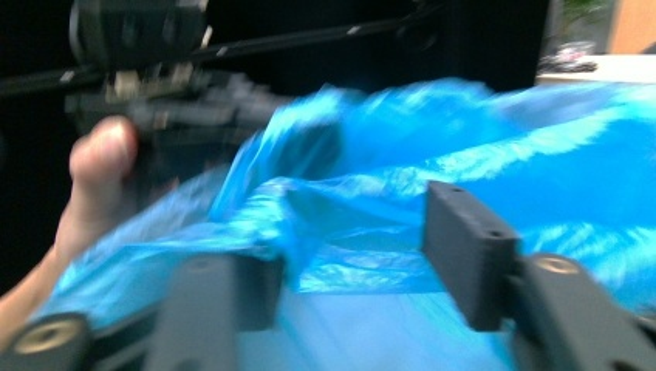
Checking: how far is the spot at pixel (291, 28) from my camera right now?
approximately 132.6 centimeters
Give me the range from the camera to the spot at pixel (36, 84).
approximately 97.6 centimeters
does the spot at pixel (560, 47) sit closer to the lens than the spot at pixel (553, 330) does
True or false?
false
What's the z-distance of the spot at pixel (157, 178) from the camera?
approximately 14.7 centimeters
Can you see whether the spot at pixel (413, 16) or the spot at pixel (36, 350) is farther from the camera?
the spot at pixel (413, 16)
